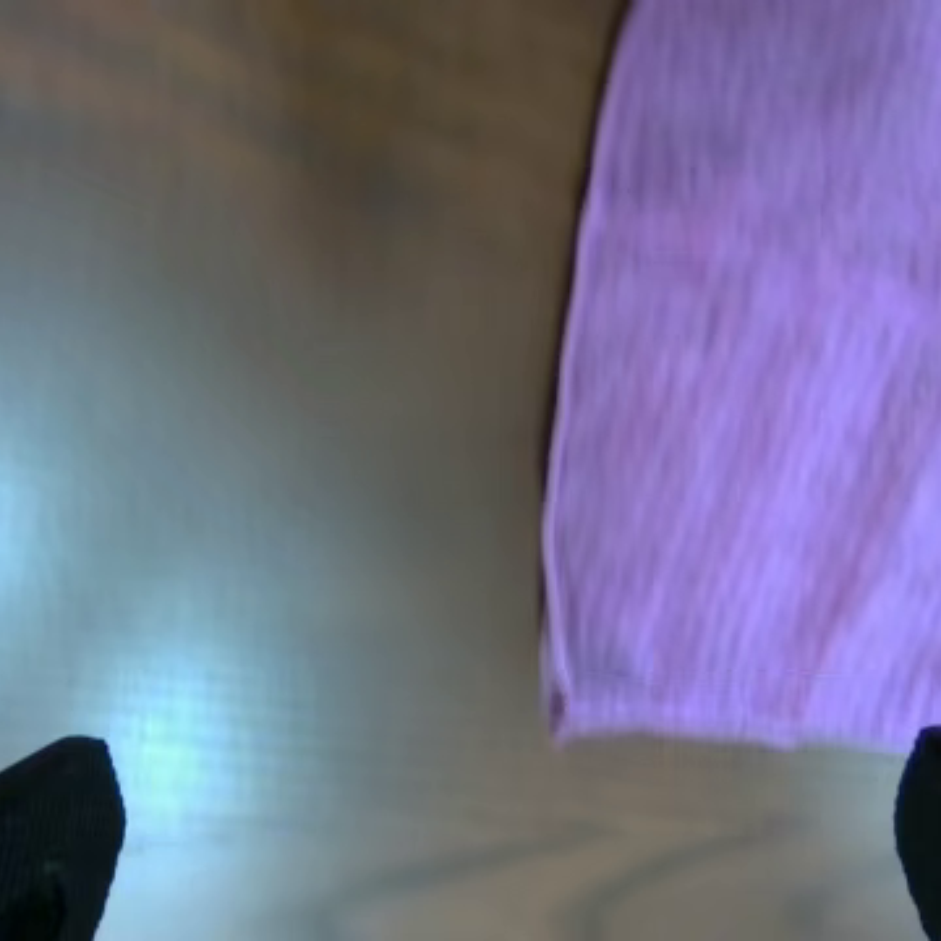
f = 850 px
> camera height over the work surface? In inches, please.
about 8.3 inches
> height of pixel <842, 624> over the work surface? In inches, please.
about 0.0 inches
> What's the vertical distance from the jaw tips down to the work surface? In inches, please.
about 5.3 inches
